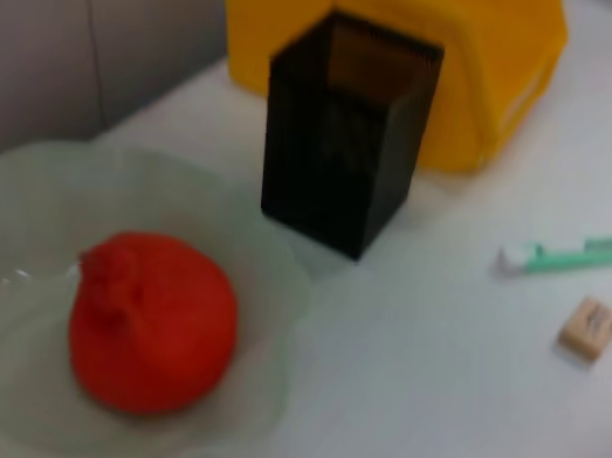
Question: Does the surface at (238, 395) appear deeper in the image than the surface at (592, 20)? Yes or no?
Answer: no

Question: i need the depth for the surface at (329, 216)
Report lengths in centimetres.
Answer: 41.2 cm

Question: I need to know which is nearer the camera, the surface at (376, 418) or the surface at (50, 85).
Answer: the surface at (376, 418)

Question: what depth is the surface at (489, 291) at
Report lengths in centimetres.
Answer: 41.9 cm

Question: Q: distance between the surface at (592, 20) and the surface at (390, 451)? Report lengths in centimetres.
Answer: 49.4 cm

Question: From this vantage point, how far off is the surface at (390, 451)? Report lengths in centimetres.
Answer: 34.0 cm

